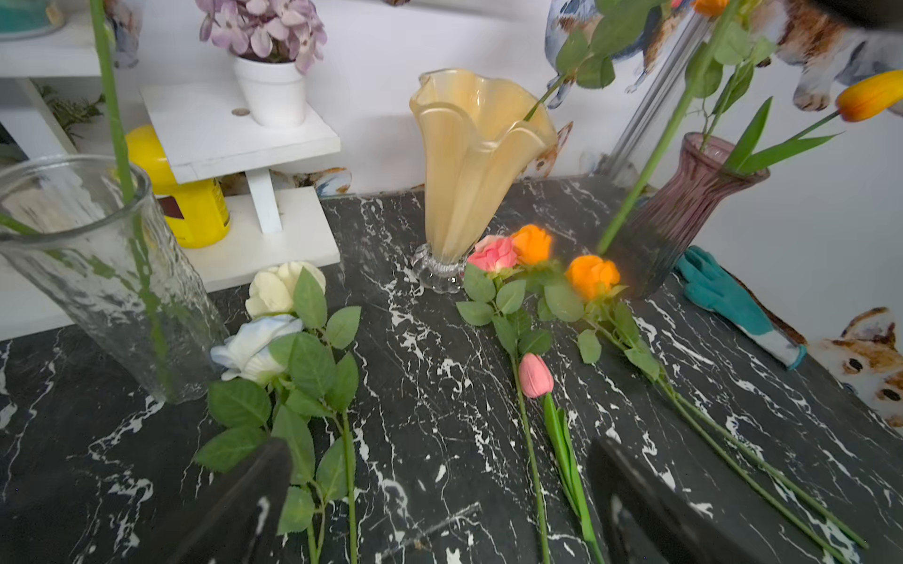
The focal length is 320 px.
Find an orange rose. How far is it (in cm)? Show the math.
Position in the image: (594, 275)
Edge pixels: (574, 287), (611, 261)
Size in the image = √((611 − 574)² + (287 − 261)²) = 45 px
Physical size ≈ 6.2 cm
Depth = focal length × physical size / size in the image = 320 × 6.2 / 45 = 44.1 cm
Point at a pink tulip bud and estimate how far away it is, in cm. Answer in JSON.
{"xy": [537, 382], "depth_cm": 34.2}
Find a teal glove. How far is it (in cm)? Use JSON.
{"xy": [713, 290], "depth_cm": 52.6}
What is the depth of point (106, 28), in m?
0.153
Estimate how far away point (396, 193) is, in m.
0.569
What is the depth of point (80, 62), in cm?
20.4
